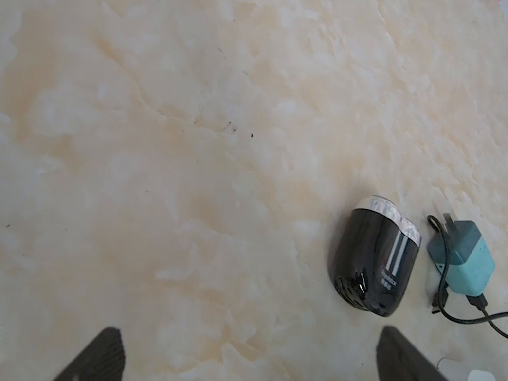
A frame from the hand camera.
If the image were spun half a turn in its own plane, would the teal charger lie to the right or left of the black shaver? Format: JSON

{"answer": "left"}

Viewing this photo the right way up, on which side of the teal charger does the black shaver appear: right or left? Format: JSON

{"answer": "left"}

